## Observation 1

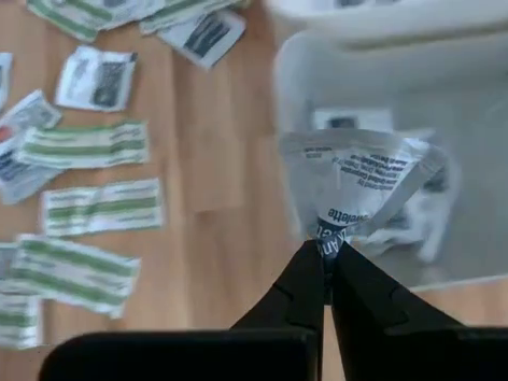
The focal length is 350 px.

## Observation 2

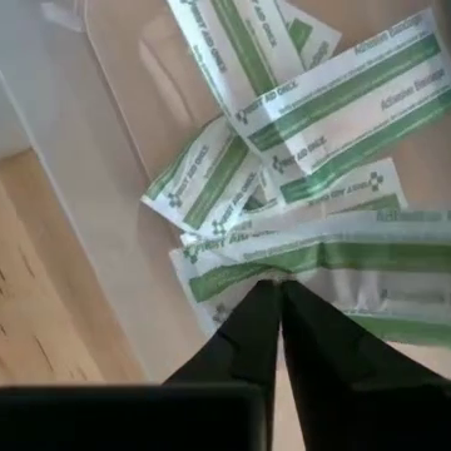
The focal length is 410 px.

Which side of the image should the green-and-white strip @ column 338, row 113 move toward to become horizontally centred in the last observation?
left

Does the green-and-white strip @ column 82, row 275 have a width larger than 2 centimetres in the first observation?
Yes

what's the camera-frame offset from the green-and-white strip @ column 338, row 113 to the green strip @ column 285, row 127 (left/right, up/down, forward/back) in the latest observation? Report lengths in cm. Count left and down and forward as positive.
(1.9, 0.6, -0.4)

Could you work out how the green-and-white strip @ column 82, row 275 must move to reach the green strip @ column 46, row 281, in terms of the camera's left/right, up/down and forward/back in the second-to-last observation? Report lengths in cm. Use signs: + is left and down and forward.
(2.4, 0.4, -0.1)

